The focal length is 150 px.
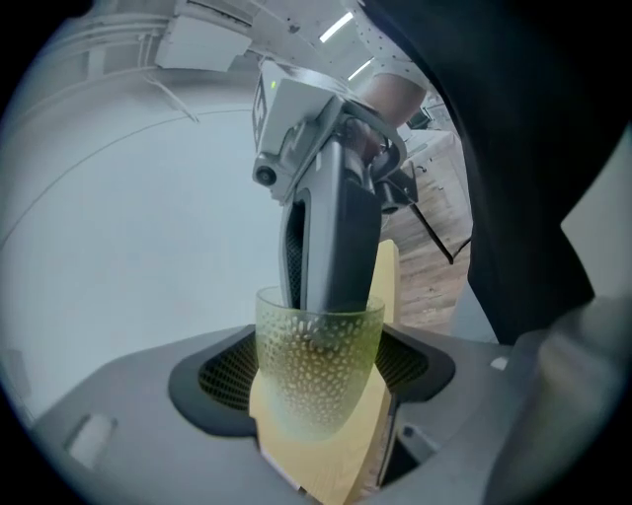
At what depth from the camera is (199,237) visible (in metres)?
0.58

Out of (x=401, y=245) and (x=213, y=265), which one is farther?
(x=401, y=245)

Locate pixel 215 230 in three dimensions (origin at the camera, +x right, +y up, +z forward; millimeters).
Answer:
(-484, 102, 640)

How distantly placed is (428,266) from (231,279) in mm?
1245

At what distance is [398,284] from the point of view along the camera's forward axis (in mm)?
311

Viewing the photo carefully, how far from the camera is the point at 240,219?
2.445ft

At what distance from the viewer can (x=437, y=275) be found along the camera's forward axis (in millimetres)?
829

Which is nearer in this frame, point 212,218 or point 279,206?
point 212,218

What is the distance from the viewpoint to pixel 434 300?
751mm

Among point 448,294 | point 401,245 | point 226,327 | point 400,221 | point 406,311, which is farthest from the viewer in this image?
point 400,221

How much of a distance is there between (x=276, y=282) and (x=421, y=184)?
2.08 m

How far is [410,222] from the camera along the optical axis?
4.505ft

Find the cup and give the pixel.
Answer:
(319, 365)

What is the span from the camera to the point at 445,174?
1358 millimetres

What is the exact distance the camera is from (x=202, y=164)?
2.219 ft

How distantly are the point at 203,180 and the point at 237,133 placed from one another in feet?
1.99

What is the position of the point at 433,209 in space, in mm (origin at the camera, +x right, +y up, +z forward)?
(1172, 418, 1232)

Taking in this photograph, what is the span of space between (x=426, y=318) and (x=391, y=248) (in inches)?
27.75
